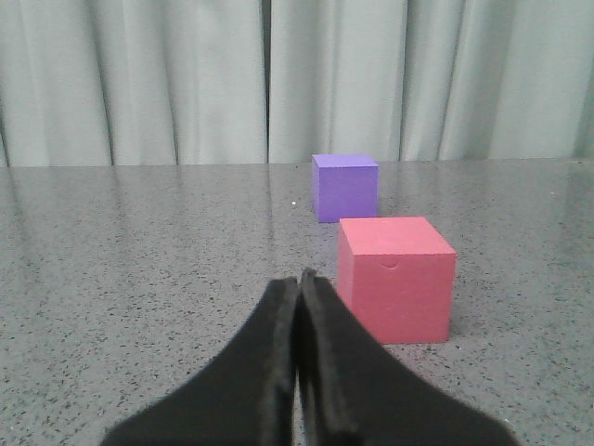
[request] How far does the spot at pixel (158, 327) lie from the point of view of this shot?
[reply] It's roughly 298 mm from the lens.
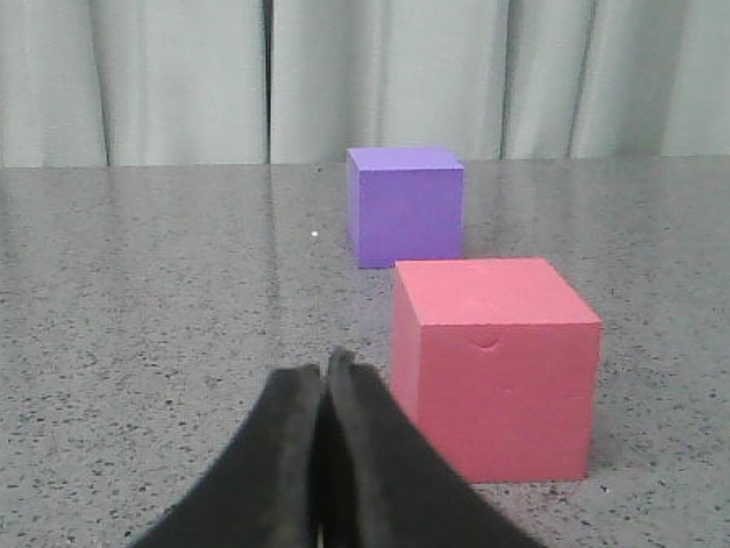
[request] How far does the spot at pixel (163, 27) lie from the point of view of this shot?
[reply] It's roughly 664 mm from the lens.
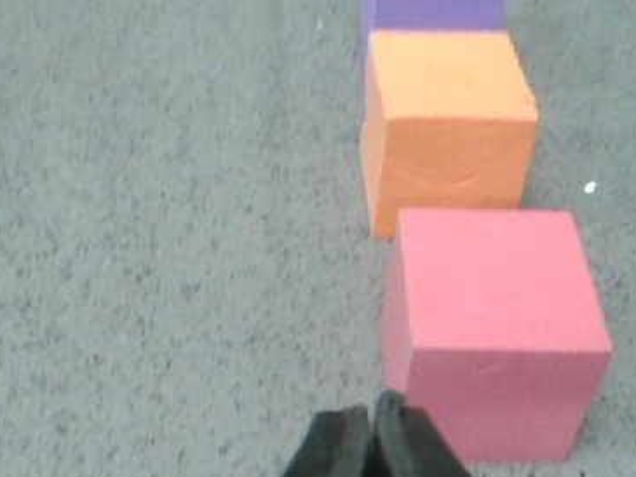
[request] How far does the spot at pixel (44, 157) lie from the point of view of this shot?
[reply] It's roughly 394 mm from the lens.
